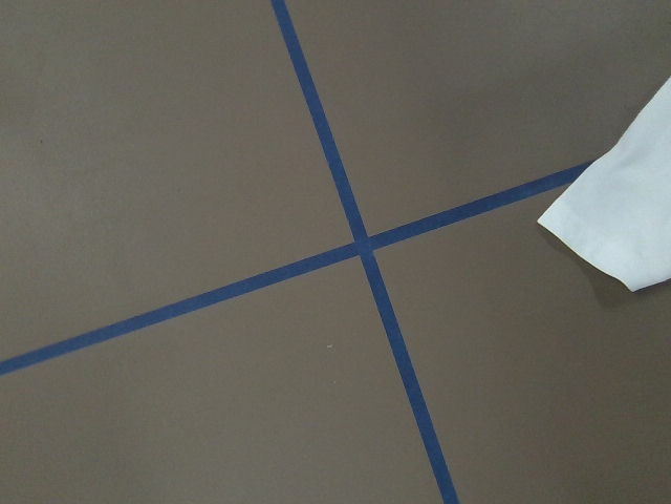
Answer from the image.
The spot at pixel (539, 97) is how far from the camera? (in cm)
That's 34.9 cm.
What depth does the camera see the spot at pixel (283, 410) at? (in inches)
Looks like 13.7 in.
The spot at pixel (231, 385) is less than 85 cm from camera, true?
Yes
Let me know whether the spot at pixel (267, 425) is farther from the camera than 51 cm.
No
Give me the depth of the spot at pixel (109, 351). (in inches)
Close to 14.3 in.
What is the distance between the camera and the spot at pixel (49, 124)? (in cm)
About 38.2 cm.
